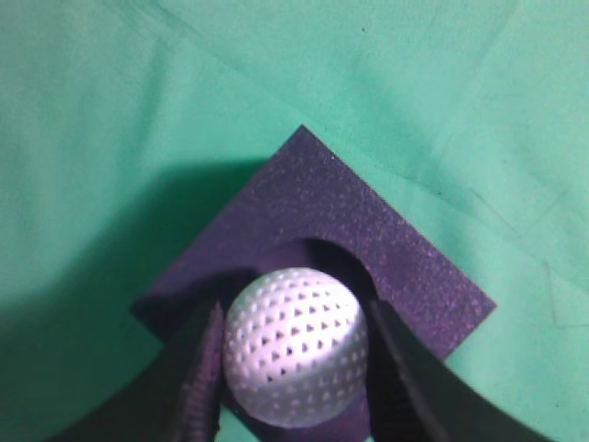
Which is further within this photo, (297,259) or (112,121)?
(112,121)

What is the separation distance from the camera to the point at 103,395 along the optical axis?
23.5 cm

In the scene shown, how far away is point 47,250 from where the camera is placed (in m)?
0.240

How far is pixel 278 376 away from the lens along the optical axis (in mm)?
102

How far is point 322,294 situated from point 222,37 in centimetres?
17.1

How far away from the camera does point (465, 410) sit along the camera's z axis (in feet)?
0.233

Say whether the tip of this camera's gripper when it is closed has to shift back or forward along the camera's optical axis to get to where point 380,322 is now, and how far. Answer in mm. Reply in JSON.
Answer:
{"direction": "back", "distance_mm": 19}

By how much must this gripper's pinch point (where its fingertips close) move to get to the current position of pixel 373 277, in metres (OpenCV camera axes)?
(0.026, -0.002, 0.025)

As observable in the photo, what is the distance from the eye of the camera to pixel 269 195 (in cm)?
14.9

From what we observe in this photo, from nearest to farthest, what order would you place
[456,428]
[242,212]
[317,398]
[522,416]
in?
[456,428] → [317,398] → [242,212] → [522,416]

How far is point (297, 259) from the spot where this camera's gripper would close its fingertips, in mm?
30

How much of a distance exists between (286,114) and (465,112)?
0.292 ft

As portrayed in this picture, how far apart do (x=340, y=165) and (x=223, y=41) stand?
12.4cm

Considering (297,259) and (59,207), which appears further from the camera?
(59,207)

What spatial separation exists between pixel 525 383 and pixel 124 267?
0.209 meters

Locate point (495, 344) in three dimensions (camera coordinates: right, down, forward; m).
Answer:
(0.097, 0.069, 0.222)

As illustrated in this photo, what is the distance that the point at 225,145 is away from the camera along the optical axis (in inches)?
9.14

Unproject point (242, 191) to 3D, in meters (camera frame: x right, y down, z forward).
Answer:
(-0.018, -0.004, 0.151)

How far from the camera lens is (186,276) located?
0.495ft

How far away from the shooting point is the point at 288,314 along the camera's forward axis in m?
0.108

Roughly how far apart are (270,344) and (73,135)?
0.190 m

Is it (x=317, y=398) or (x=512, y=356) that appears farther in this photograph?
(x=512, y=356)

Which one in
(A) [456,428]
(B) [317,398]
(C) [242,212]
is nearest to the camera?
(A) [456,428]

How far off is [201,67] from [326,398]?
0.185 meters

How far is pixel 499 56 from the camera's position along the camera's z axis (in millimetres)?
225

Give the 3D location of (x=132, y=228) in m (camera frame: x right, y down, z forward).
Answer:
(-0.086, 0.013, 0.237)

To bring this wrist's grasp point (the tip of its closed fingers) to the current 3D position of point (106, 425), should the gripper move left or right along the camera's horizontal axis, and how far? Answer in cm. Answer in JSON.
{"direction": "left", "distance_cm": 2.6}
